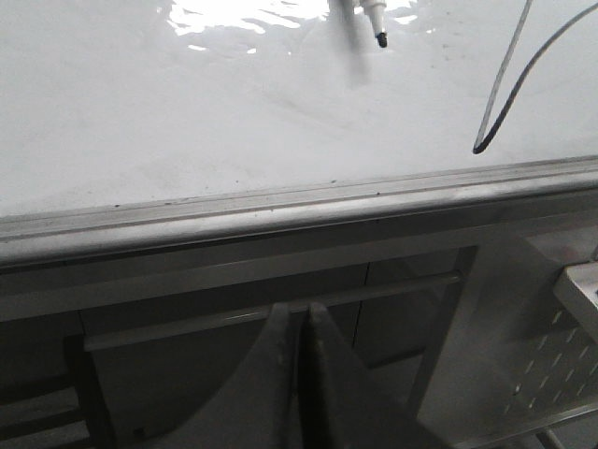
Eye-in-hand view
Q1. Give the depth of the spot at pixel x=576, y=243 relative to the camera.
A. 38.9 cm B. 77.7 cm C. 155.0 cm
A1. A

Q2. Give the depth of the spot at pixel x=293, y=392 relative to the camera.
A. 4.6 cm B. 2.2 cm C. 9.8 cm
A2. C

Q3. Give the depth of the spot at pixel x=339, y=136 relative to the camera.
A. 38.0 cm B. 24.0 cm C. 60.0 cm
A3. B

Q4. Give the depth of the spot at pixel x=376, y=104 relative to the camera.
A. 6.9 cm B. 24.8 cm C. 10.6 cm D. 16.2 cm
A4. B

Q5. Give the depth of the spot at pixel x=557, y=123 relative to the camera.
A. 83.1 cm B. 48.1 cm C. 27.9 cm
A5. C

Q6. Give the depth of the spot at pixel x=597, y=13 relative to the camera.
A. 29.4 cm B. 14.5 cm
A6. A

